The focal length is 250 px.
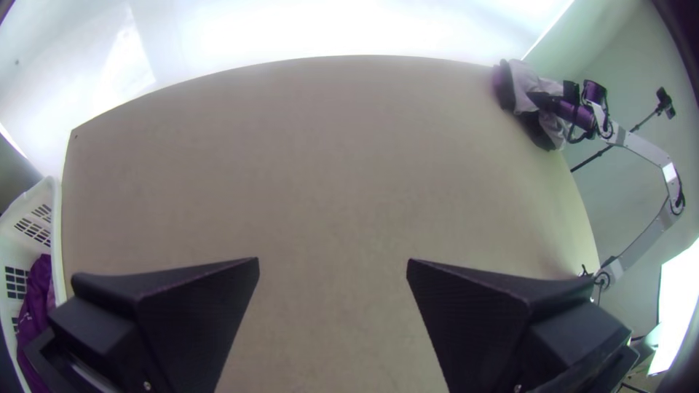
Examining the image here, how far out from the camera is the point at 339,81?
0.400 meters

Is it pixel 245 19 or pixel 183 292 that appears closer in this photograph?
pixel 183 292

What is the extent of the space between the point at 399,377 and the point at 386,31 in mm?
699

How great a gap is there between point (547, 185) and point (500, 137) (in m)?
0.186

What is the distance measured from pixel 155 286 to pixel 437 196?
36.8 centimetres

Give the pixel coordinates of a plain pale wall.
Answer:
[619, 51]

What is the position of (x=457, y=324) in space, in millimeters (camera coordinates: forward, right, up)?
(69, 42, -41)

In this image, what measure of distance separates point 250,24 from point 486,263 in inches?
24.06

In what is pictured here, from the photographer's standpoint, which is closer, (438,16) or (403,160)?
(403,160)

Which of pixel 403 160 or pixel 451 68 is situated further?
pixel 451 68

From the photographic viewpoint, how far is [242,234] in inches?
11.14

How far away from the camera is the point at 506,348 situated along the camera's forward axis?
0.146 feet

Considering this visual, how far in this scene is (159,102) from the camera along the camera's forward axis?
321 millimetres

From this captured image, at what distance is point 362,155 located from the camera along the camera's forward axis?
0.354 meters

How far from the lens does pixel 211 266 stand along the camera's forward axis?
80 mm

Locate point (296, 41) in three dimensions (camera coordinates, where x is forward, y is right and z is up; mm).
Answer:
(470, -77, 353)

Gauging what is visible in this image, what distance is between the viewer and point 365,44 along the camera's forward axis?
52.9cm

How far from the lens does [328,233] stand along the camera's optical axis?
0.304m
